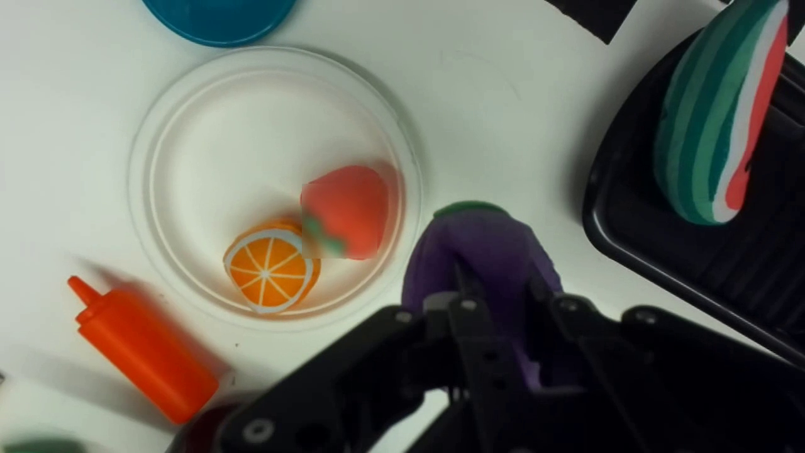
Pretend the robot grabs the white plate at x=214, y=120 and brings it to the black plate at x=607, y=233. Does the gripper carry it left or right in the frame?
Right
With respect to the red-orange plushie at x=355, y=207, is the black plate at x=607, y=233 on the right or the left as seen in the photo?
Right
If someone dragged the purple plushie at x=481, y=246 to the watermelon plushie at x=705, y=139, would that drag bring the object closer to the camera or farther from it?
Farther
In the image, to move the red-orange plushie at x=355, y=207 to the watermelon plushie at x=705, y=139, is the direction down or up?
Up
